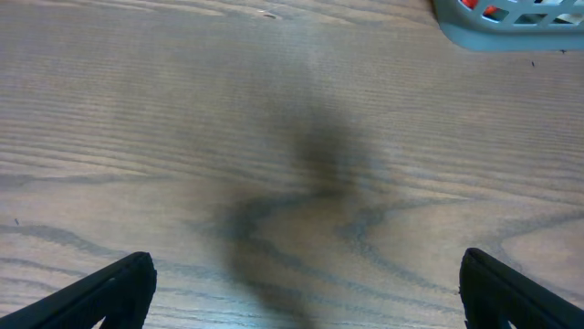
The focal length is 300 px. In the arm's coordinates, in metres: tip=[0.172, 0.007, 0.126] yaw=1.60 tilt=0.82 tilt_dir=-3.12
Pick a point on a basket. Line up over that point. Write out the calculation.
Basket: pixel (511, 26)
Going straight down, the gripper lands at: (290, 274)
Gap right in the image ≈ 0.201 m
Gap up in the image ≈ 0.214 m
Image right, in the arm's axes = (cos(yaw), sin(yaw)) = (cos(1.60), sin(1.60)) = (-0.029, 1.000)
Image up, in the arm's axes = (-sin(yaw), cos(yaw)) = (-1.000, -0.029)
Move = gap right × image right + gap up × image up = 0.201 × (-0.029, 1.000) + 0.214 × (-1.000, -0.029) = (-0.220, 0.195) m
New position = tip + move = (0.172, 0.007) + (-0.220, 0.195) = (-0.048, 0.202) m
Length of the move = √((-0.220)² + 0.195²) = 0.294 m
Lined up already (within 0.02 m)? 0.294 ≥ 0.02, so no
